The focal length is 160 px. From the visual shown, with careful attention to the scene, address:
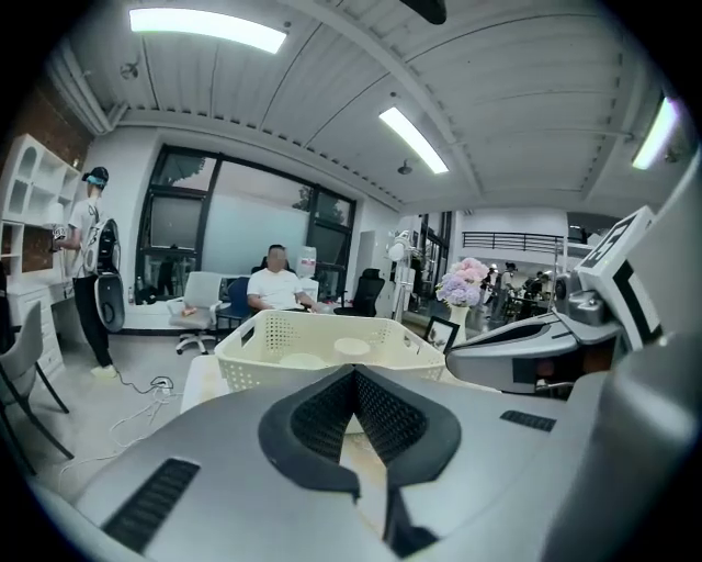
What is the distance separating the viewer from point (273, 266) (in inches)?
64.01

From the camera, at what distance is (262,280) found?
61.41 inches

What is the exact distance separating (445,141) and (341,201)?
212.9 centimetres

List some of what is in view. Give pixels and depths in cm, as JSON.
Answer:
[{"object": "basket", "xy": [258, 350], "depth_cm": 33.9}]

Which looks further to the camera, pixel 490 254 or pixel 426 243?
pixel 490 254

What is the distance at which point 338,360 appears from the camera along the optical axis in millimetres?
342

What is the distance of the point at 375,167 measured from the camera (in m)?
2.467

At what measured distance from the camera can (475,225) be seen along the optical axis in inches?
261.05

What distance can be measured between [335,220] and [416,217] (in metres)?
2.524

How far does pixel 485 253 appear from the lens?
638.0cm

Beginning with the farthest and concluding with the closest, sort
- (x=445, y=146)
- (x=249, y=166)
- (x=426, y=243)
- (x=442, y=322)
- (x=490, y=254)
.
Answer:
(x=490, y=254) → (x=426, y=243) → (x=249, y=166) → (x=445, y=146) → (x=442, y=322)

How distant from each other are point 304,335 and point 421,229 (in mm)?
5535

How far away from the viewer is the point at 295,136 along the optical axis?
6.035 feet

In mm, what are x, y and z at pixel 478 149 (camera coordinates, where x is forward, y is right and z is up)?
(1493, 1680, 1768)

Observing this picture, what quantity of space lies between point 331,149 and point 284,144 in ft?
2.342

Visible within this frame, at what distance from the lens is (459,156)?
157.3cm

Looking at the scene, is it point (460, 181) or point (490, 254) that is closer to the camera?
point (460, 181)

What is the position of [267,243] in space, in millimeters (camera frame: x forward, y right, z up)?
(2423, -1324, 650)
